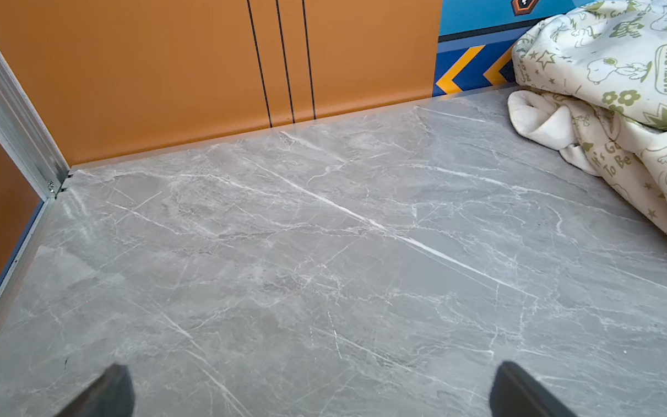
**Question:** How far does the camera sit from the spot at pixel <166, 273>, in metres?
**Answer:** 0.385 metres

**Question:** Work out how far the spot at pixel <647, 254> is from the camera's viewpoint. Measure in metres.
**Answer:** 0.365 metres

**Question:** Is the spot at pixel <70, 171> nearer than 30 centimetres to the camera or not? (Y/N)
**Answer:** N

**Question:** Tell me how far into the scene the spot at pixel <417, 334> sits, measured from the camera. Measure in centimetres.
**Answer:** 32.8 centimetres

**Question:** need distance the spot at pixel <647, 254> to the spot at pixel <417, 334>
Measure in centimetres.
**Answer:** 23.2 centimetres

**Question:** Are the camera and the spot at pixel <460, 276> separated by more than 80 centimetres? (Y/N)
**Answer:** N

